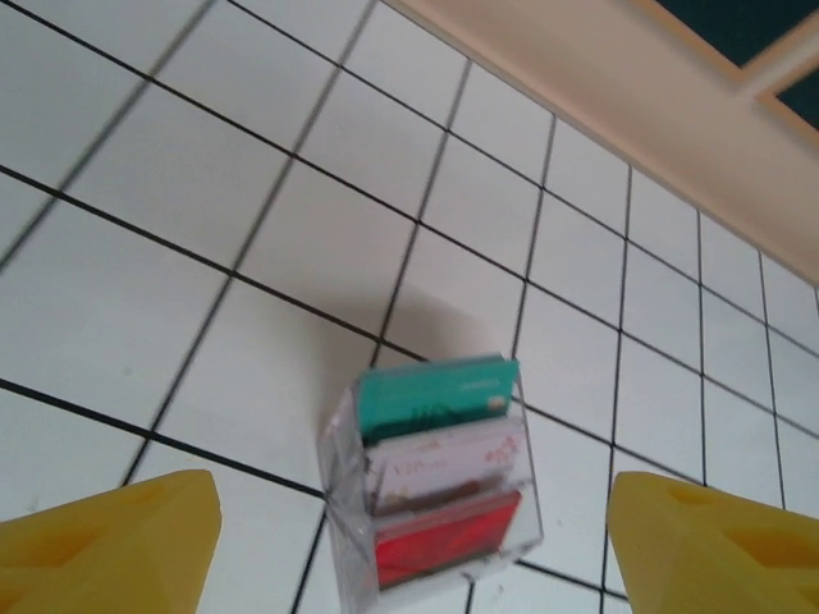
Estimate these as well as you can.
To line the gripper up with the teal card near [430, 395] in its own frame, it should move 1 centimeter right and 8 centimeters down.
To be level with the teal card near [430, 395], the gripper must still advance 14 centimeters.
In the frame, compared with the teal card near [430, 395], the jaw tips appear lower.
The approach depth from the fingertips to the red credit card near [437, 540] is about 10 centimeters.
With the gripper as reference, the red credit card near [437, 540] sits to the right.
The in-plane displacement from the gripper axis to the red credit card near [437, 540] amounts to 1 centimeter to the right and 14 centimeters down.
